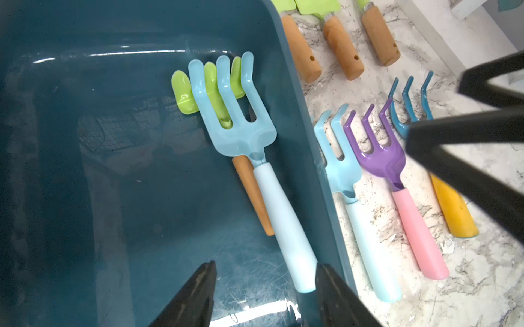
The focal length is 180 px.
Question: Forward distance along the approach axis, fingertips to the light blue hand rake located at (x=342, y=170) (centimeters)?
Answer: 13.2

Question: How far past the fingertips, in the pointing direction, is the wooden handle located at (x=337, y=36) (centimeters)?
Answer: 22.6

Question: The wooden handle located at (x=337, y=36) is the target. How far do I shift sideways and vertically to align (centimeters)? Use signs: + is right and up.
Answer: [+9.6, +12.2]

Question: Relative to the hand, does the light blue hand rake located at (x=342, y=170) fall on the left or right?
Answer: right

